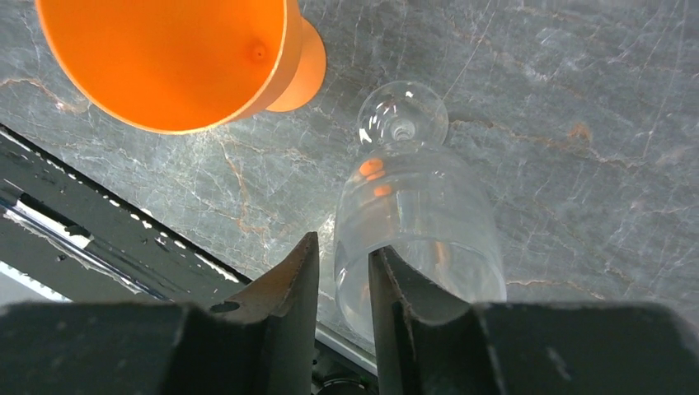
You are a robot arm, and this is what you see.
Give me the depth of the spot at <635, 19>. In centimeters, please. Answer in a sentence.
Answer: It's 25.6 cm away.
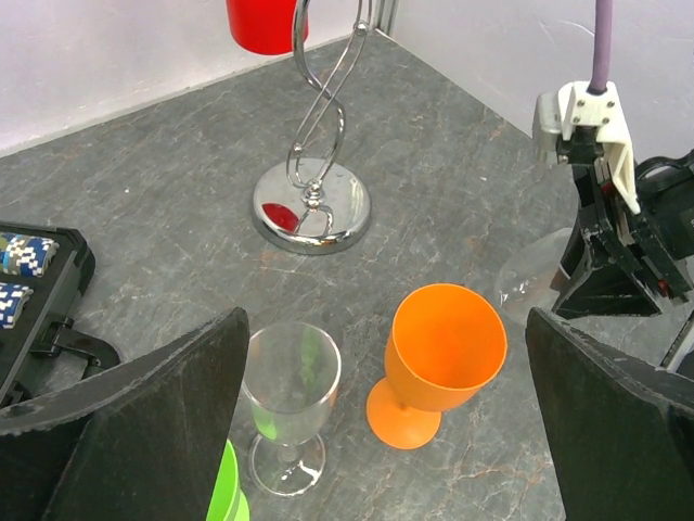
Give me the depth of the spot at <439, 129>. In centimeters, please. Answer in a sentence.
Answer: It's 71.8 cm away.
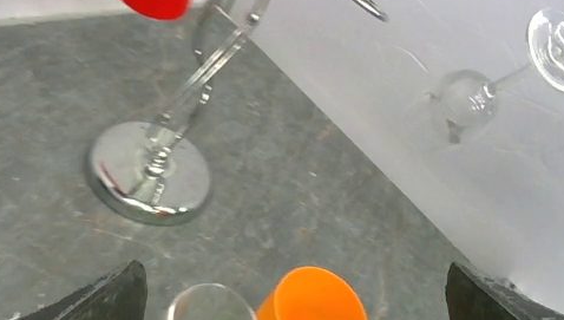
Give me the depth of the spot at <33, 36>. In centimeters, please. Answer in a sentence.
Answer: It's 68.7 cm away.
